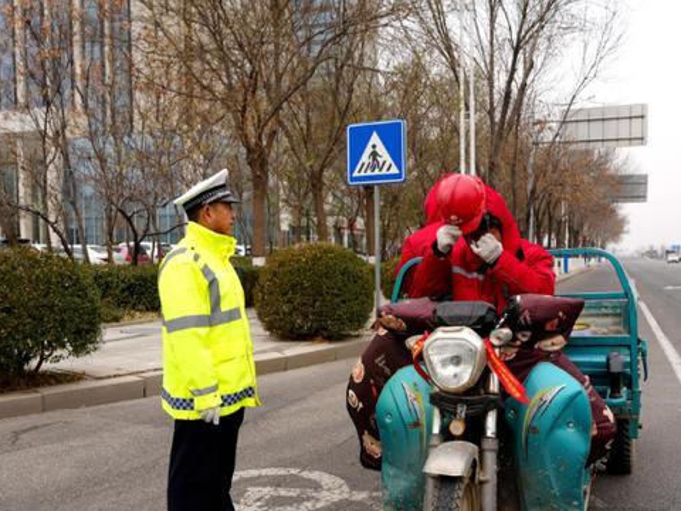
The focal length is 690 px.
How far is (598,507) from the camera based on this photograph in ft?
12.8

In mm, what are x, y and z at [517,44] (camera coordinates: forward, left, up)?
(18673, -4840, 5776)

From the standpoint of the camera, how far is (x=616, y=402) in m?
3.96

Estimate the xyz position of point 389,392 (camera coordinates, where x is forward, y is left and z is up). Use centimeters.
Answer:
(298, -21, -59)

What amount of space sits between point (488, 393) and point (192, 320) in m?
1.30

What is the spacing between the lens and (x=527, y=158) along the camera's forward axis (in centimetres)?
2992

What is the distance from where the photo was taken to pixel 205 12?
1357 cm

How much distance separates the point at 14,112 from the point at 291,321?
31.0ft

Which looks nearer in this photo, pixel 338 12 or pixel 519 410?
pixel 519 410

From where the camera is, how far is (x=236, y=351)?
321 centimetres

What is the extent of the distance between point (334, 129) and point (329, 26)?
15.0ft

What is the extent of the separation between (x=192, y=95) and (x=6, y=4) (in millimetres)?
3935

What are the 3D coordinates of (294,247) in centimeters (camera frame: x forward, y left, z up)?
(1023, 68, 12)

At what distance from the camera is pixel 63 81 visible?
50.3ft

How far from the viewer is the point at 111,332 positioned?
11.5 metres

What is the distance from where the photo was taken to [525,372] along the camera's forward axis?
9.71 ft

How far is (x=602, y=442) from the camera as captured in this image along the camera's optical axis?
306cm

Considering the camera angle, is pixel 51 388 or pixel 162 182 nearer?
pixel 51 388

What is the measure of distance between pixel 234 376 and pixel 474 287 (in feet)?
4.01

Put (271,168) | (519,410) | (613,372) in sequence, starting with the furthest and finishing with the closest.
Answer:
(271,168) → (613,372) → (519,410)

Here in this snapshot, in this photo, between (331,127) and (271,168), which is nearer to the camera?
(331,127)

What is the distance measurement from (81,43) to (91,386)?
33.9 ft

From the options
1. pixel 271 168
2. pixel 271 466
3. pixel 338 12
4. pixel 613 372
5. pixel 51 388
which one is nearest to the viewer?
pixel 613 372
